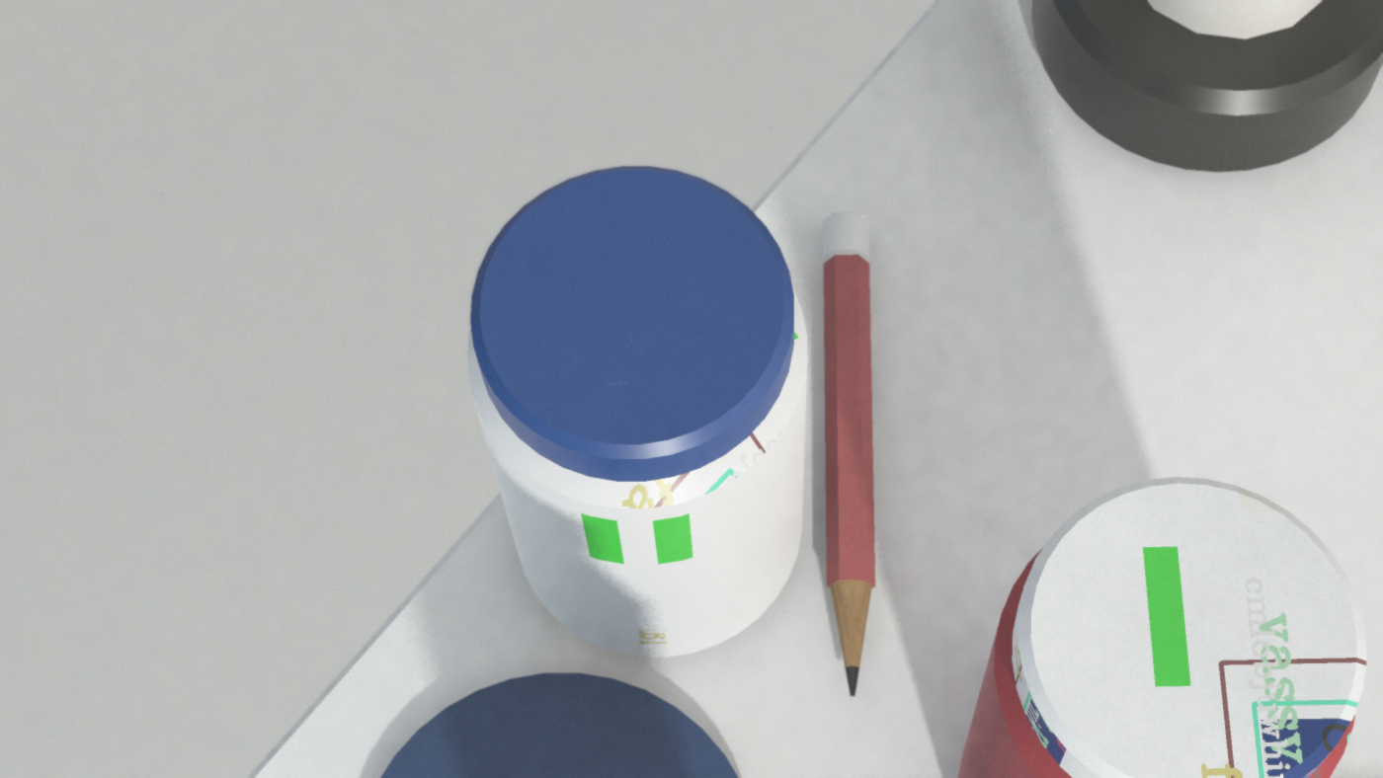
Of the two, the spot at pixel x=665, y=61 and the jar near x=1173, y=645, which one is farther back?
the spot at pixel x=665, y=61
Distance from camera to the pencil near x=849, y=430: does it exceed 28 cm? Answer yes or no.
yes
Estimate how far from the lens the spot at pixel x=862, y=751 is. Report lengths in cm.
52.8 cm
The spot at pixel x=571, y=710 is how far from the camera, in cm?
52.9 cm
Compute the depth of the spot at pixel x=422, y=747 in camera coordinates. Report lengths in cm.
52.7 cm
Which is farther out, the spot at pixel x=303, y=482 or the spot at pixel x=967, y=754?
the spot at pixel x=303, y=482
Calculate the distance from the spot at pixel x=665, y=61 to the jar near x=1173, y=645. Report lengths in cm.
124.0 cm
